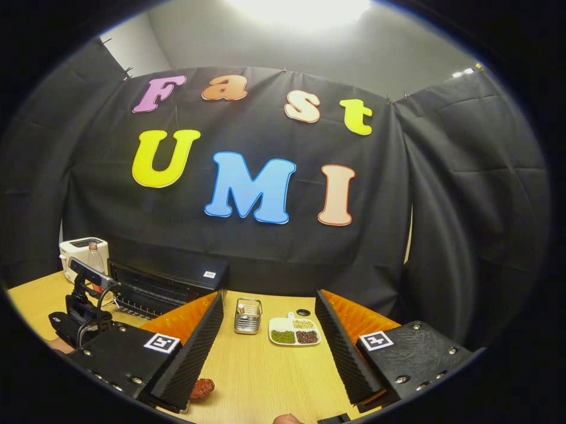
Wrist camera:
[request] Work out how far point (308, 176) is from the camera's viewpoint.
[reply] 79.3cm.
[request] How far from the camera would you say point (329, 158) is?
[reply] 81.7cm.
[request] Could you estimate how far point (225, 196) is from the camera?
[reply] 73.1cm.
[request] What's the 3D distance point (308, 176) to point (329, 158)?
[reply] 14.8cm.
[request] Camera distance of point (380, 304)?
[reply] 74.9cm.
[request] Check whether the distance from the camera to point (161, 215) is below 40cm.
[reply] No.
